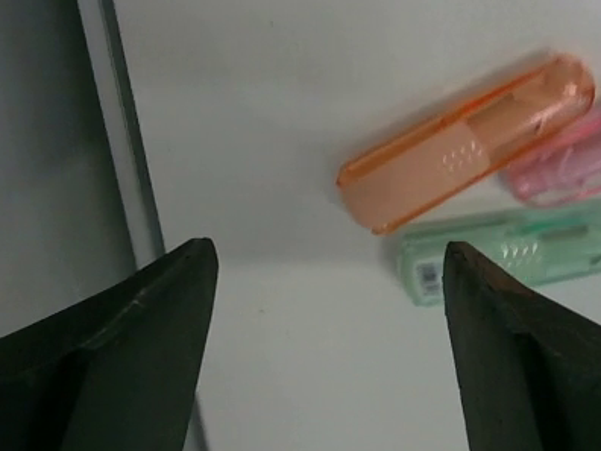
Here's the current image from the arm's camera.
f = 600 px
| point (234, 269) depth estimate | 23.1 cm |
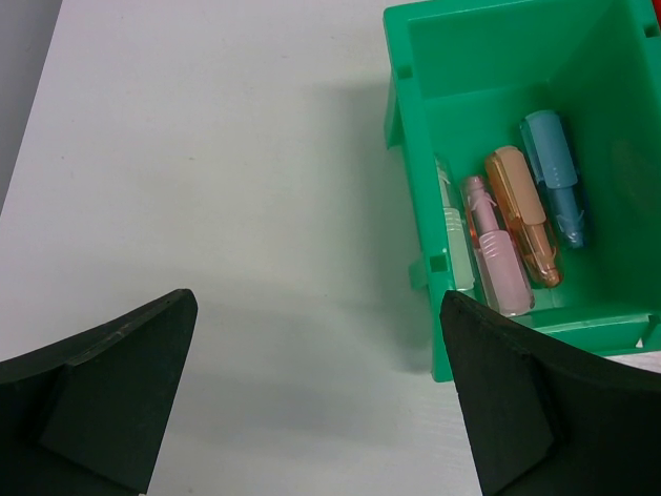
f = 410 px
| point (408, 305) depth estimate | 24.3 cm |
